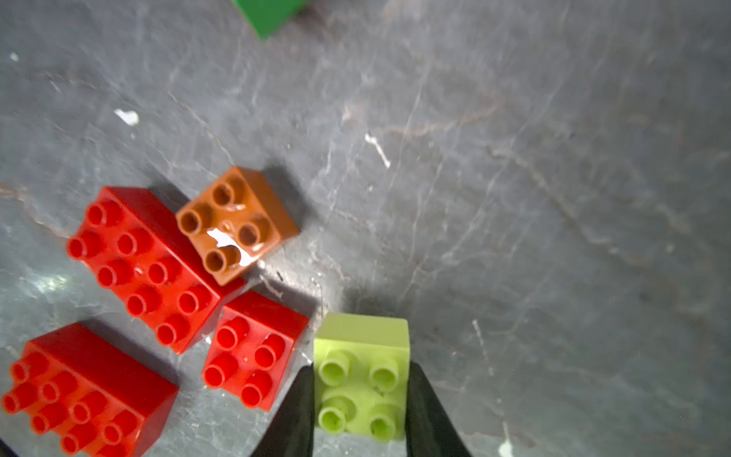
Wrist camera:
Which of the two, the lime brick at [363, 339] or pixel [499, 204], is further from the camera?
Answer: pixel [499, 204]
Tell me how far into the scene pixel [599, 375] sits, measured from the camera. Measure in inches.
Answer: I'd estimate 4.2 inches.
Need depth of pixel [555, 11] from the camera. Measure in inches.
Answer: Looks like 3.8 inches.
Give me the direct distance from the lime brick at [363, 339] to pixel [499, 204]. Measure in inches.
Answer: Around 2.8 inches.
